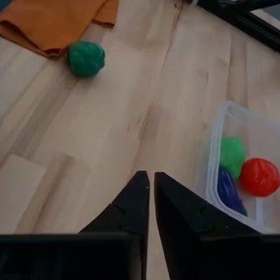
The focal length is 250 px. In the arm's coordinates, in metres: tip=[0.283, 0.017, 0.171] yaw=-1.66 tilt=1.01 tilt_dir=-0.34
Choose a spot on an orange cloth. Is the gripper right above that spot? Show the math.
Orange cloth: at (53, 22)
Spot straight below the gripper: (72, 259)
Offset right in the image ≈ -0.077 m
Offset up in the image ≈ 0.322 m
Image right, in the arm's axes = (cos(yaw), sin(yaw)) = (cos(-1.66), sin(-1.66)) = (-0.089, -0.996)
Image up, in the arm's axes = (-sin(yaw), cos(yaw)) = (0.996, -0.089)
Move = offset right · image right + offset up · image up = -0.077 · (-0.089, -0.996) + 0.322 · (0.996, -0.089) = (0.328, 0.048) m
Goal = tip + move = (0.283, 0.017) + (0.328, 0.048) = (0.611, 0.065) m
Distance to move = √(0.328² + 0.048²) = 0.331 m
Lined up (within 0.02 m)? 0.331 ≥ 0.02, so no
